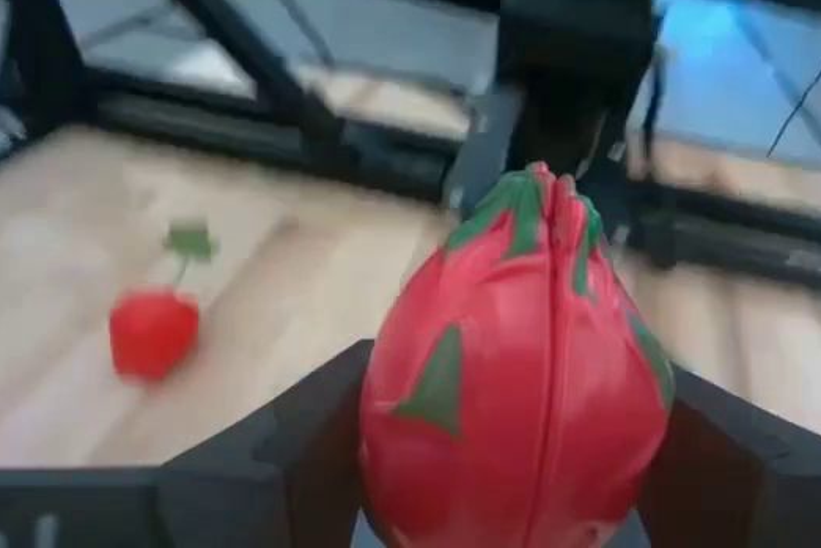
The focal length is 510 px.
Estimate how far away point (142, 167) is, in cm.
36.1
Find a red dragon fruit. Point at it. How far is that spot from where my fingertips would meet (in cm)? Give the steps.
Where the fingertips would meet: at (495, 356), depth ≈ 10.9 cm
Red dragon fruit: at (518, 389), depth ≈ 6.6 cm
Ahead = object depth − fingertip depth = 6.6 − 10.9 = -4.3 cm
Right of the fingertips ≈ -0.1 cm
Down from the fingertips ≈ -0.3 cm
Distance = √(ahead² + right² + down²) = √((-4.3)² + (-0.1)² + (-0.3)²) = 4.3 cm
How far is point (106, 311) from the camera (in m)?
0.267
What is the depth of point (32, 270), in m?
0.283
